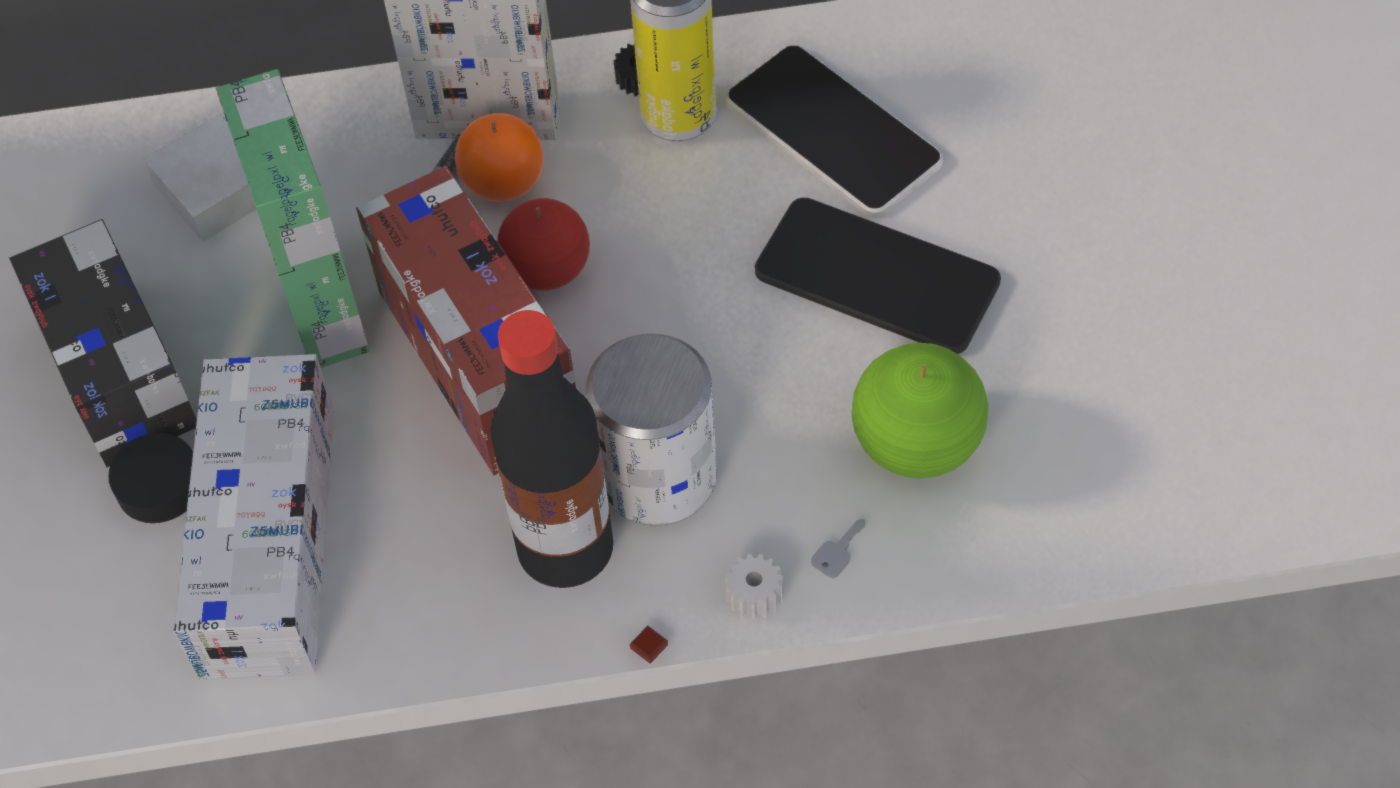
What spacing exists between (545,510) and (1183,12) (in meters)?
0.637

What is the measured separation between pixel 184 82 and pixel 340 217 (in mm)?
451

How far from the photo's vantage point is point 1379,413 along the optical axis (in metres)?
1.357

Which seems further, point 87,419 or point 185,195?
point 185,195

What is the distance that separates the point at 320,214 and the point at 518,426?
20.6 centimetres

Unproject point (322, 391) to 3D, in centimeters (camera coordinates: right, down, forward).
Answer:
(-23.7, -0.2, 134.8)

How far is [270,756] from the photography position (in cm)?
200.3

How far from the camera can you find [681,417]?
1.243 m

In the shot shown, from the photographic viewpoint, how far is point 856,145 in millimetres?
1479

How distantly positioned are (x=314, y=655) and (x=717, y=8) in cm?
80.7

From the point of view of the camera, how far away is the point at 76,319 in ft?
4.405

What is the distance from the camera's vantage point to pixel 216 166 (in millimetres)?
1461

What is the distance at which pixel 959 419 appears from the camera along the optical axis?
1.289 metres

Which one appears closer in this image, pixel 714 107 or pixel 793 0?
pixel 714 107

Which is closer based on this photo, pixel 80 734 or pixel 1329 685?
pixel 80 734

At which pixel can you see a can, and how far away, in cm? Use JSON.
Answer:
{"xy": [654, 427], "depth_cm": 124.0}

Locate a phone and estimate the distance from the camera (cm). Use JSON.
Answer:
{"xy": [878, 274], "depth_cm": 141.9}

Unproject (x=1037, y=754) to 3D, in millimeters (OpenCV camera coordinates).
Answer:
(311, 332, 1977)

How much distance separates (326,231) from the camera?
129.6 cm
